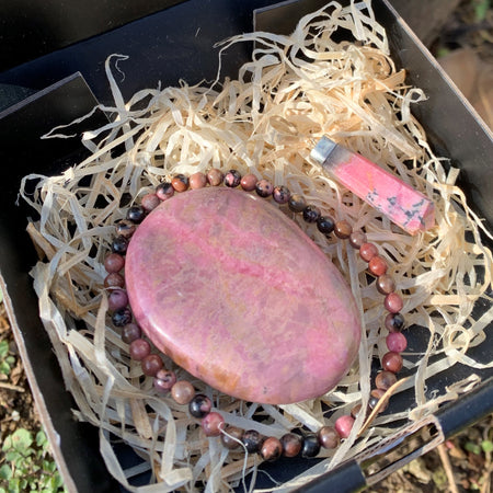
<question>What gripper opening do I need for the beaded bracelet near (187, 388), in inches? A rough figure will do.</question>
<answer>3 inches</answer>
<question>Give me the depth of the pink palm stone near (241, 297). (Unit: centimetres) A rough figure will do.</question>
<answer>21 centimetres</answer>
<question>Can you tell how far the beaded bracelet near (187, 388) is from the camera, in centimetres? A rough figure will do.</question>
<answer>21 centimetres</answer>
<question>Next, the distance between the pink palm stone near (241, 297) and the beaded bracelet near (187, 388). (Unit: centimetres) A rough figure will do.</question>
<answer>2 centimetres</answer>
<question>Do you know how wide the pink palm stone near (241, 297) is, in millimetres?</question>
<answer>39 millimetres</answer>
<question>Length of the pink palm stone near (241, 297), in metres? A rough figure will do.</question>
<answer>0.05 metres</answer>
